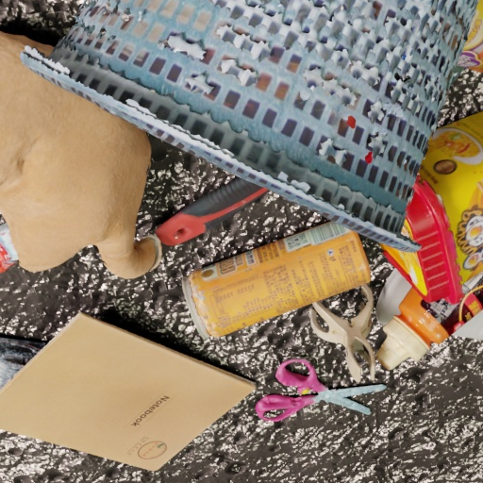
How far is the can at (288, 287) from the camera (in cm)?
70.2
